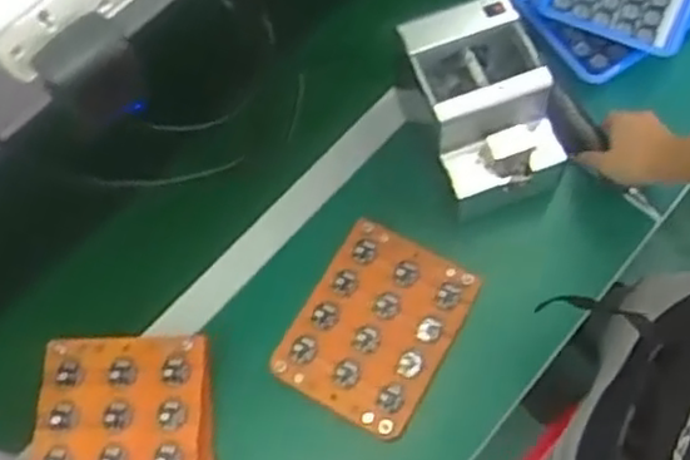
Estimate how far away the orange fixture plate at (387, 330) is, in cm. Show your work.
Endpoints: (420, 245), (328, 409)
Real size ≈ 19.4 cm
Apparent size = √((420 − 328)² + (409 − 245)²) = 188 px
Focal length ≈ 850 px
Depth = focal length × real size / apparent size = 850 × 19.4 / 188 = 87.7 cm
